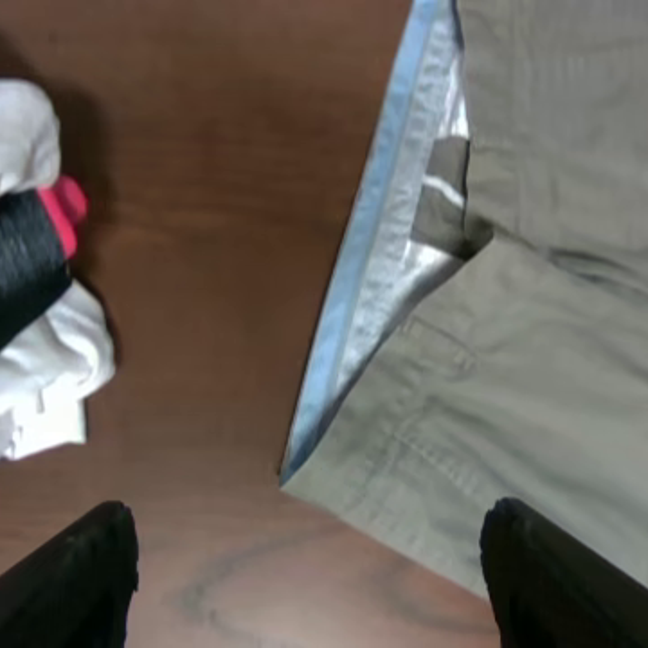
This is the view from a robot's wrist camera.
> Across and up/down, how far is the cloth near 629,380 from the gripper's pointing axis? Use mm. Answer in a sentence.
The gripper should go 212 mm right and 134 mm down.
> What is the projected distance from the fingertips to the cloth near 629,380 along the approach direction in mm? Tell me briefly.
Something like 264 mm.
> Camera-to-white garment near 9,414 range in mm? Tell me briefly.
Depth: 308 mm.
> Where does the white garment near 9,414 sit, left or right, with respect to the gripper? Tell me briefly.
Should be left.
